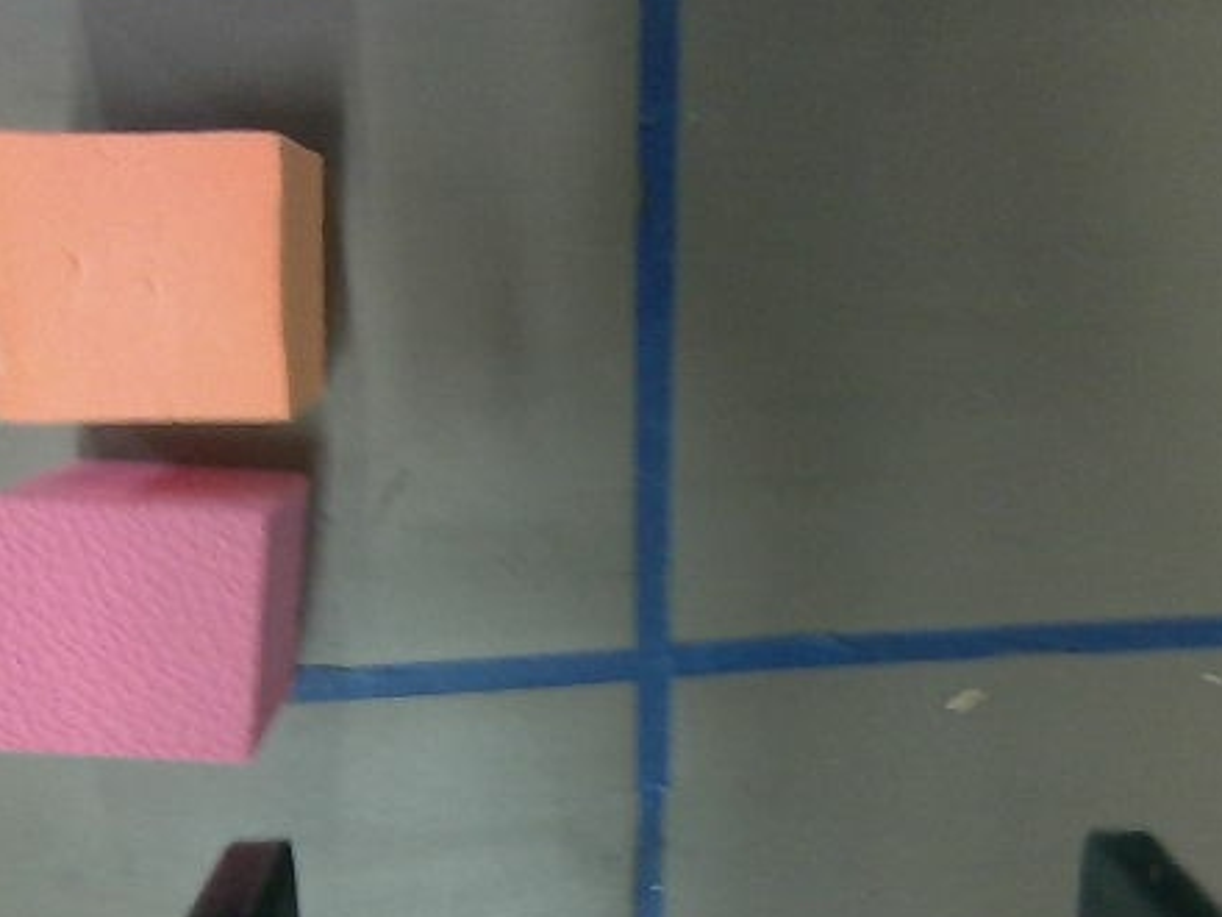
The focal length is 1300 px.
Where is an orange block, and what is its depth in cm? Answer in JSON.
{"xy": [156, 259], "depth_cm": 25.9}
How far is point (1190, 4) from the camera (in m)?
0.319
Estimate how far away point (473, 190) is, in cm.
31.8
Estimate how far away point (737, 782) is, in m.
0.364
